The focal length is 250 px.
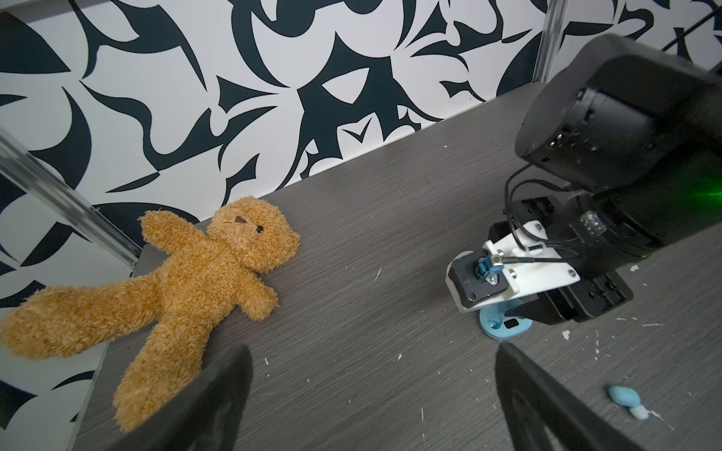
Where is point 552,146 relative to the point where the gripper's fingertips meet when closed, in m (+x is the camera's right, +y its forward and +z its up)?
(0.109, 0.057, 0.089)

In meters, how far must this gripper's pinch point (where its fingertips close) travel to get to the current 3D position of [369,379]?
0.24

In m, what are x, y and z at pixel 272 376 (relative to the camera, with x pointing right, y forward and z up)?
(-0.126, 0.324, -0.193)

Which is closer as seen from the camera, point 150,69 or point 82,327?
point 82,327

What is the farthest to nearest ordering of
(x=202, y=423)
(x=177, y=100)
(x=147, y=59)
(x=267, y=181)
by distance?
1. (x=267, y=181)
2. (x=177, y=100)
3. (x=147, y=59)
4. (x=202, y=423)

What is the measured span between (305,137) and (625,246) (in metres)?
0.59

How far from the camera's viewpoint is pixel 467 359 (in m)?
0.29

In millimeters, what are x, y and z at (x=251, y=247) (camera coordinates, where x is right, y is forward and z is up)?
(-185, 393, -48)

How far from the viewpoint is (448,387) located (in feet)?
0.92

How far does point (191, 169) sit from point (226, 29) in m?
0.28

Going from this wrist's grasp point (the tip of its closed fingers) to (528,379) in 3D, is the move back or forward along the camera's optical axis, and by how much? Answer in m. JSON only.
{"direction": "back", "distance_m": 0.019}

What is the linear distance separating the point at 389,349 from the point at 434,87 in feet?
2.05

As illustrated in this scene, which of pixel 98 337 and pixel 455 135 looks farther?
pixel 455 135

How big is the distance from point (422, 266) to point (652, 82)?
0.30 metres

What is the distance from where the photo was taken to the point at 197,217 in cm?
61.5

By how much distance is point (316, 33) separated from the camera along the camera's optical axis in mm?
519

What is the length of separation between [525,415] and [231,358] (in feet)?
0.32

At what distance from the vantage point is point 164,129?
0.50 m

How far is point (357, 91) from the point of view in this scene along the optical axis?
612mm

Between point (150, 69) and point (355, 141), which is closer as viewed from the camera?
point (150, 69)

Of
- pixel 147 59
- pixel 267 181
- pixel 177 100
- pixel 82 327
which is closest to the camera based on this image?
pixel 82 327

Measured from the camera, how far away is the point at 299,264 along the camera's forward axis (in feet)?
1.46

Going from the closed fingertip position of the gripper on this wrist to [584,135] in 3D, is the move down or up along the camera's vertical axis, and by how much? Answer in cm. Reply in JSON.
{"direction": "up", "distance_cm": 9.3}

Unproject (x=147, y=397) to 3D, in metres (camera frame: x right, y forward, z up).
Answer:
(-0.227, 0.257, -0.174)

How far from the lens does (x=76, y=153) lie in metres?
0.47

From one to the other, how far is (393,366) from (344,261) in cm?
17.4

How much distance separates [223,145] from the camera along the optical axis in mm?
557
